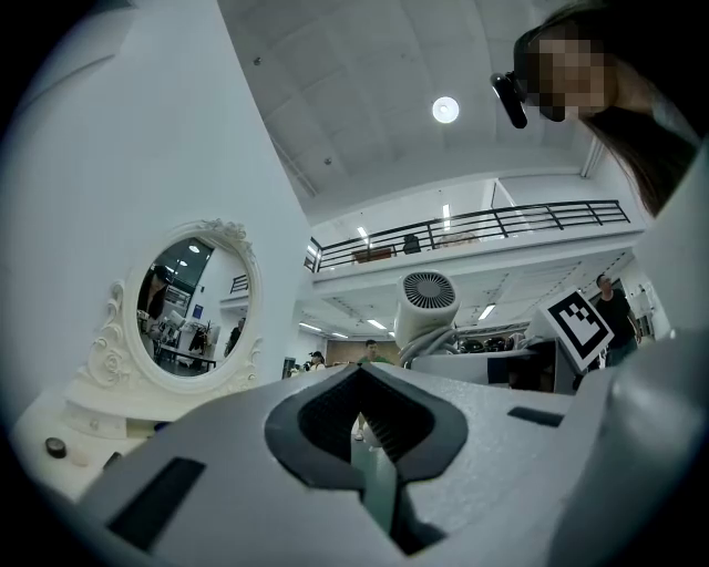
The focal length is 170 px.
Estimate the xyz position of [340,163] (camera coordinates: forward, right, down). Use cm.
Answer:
(394.0, -42.8, -319.4)

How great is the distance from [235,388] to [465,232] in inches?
147.15

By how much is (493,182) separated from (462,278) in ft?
10.317

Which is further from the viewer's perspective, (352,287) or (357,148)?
(357,148)

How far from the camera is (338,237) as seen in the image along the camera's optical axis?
5.376 m

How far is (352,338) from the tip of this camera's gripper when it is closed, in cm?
637.1

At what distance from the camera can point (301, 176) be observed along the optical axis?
4.248 meters

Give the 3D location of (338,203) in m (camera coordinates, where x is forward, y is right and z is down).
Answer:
(4.467, -0.513, -2.236)

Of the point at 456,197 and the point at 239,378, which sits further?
the point at 456,197

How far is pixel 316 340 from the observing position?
235.50 inches

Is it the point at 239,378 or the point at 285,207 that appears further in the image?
the point at 285,207

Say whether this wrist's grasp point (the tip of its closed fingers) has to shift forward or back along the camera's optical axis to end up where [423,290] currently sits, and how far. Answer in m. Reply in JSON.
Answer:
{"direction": "forward", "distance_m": 0.052}

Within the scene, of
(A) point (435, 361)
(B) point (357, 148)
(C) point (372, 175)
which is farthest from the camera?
(C) point (372, 175)

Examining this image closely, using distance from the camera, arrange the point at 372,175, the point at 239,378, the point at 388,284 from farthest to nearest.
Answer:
1. the point at 372,175
2. the point at 388,284
3. the point at 239,378

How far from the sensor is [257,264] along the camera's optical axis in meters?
0.751

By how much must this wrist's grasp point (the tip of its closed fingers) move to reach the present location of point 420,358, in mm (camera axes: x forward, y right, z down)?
(24, 48, 13)

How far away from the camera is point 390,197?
4.041 metres

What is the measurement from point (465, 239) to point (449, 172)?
192.0 cm

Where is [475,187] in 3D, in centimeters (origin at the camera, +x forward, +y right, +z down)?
(356.0, 316.9, -251.7)

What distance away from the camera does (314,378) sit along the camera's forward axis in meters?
0.082

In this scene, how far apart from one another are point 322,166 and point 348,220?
5.852 feet

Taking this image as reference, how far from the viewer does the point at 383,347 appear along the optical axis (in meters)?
6.088

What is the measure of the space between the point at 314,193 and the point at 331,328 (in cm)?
453.0

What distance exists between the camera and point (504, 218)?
2.469 metres

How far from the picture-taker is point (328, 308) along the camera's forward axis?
4549 mm

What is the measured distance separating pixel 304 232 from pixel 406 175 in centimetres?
381.8

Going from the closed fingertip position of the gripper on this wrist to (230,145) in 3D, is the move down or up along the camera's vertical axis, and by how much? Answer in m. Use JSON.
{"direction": "up", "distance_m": 0.764}
